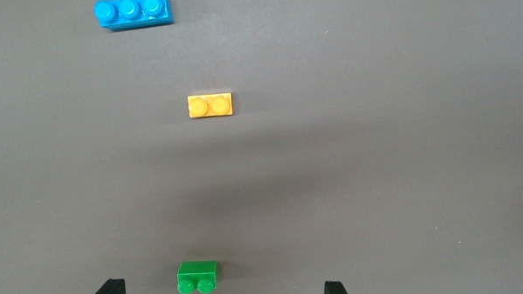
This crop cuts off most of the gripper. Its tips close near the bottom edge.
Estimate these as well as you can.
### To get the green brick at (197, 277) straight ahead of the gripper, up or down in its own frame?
down

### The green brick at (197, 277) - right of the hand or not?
no

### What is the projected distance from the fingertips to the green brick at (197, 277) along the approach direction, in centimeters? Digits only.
37.4

